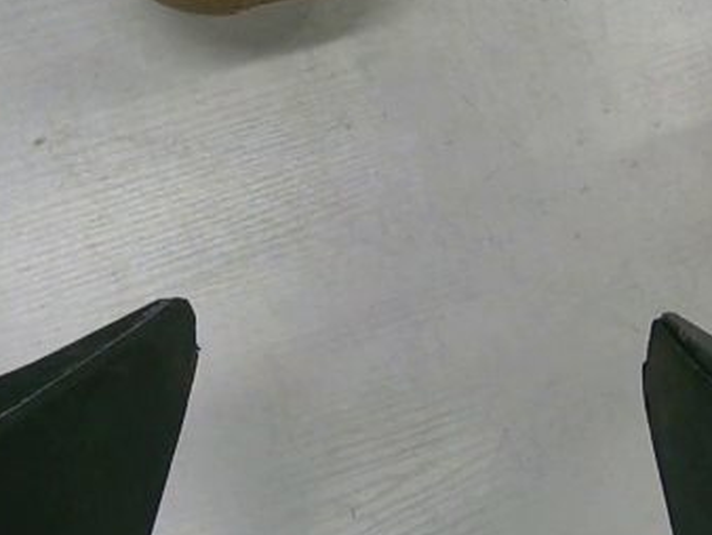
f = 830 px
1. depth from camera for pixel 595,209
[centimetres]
33.3 cm
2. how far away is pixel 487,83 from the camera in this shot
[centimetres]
33.0 cm
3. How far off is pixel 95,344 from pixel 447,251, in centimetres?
21.7 cm
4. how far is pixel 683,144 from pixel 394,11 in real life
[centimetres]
13.3 cm
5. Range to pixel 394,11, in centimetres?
32.7 cm
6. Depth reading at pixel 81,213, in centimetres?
31.6 cm
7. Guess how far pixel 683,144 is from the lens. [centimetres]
33.7 cm
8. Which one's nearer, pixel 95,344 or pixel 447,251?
pixel 95,344
